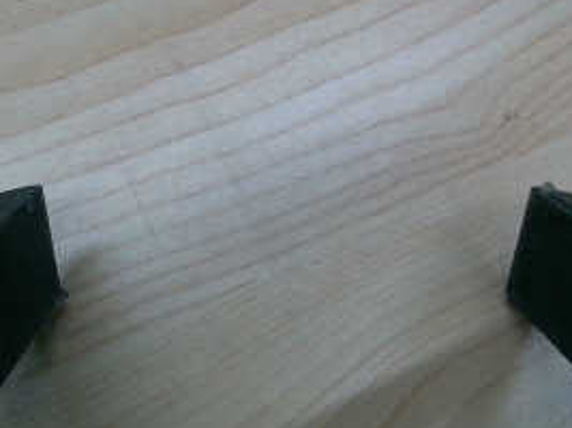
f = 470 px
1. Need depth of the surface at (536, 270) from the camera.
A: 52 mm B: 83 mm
B: 83 mm
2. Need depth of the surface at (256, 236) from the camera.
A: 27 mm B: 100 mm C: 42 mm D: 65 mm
B: 100 mm
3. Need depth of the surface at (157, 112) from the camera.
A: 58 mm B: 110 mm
B: 110 mm
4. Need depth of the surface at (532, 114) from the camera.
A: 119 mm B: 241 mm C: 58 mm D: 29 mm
A: 119 mm
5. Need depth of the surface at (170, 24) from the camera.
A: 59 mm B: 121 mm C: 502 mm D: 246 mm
B: 121 mm
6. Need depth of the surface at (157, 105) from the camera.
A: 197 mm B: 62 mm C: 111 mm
C: 111 mm
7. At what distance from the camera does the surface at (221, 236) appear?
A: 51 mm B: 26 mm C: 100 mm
C: 100 mm
